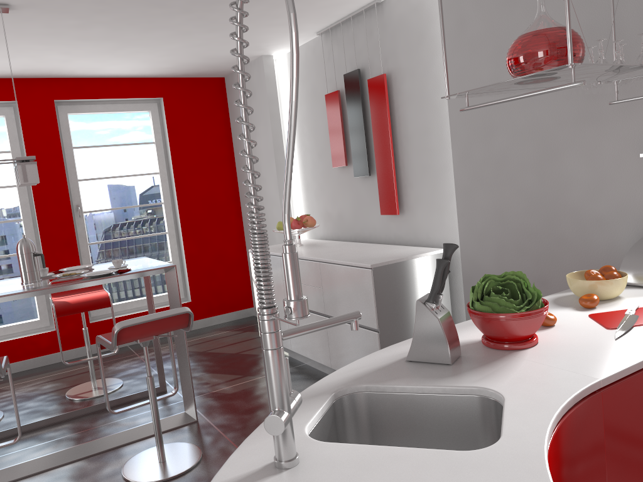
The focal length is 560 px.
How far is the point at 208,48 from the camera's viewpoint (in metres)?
4.66

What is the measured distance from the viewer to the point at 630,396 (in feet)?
4.50

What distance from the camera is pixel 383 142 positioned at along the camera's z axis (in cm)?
403

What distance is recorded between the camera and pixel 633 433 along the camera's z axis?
138 cm

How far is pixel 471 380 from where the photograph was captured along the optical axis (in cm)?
139

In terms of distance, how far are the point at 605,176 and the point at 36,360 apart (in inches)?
191

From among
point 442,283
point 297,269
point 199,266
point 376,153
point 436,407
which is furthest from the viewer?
point 199,266

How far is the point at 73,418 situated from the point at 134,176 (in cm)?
262

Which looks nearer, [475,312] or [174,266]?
[475,312]

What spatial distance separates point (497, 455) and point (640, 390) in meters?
0.60

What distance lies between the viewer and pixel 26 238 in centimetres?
328

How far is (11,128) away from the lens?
5.02 metres

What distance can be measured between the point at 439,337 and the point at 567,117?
160 centimetres

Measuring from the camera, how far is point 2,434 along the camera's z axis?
3.56m

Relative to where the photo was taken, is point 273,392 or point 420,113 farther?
point 420,113

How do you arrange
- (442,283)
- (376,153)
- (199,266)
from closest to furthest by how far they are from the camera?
(442,283) < (376,153) < (199,266)

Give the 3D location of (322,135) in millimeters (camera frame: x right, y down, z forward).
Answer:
(8, -913, 4833)

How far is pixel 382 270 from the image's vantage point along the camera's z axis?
336 cm

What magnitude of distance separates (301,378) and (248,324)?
1.88m

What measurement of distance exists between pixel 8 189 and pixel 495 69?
170 inches

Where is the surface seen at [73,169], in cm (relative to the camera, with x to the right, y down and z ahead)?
(-236, -68, 530)

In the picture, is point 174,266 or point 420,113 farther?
point 420,113

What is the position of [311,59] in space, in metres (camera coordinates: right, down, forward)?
(-0.08, -1.56, 4.79)
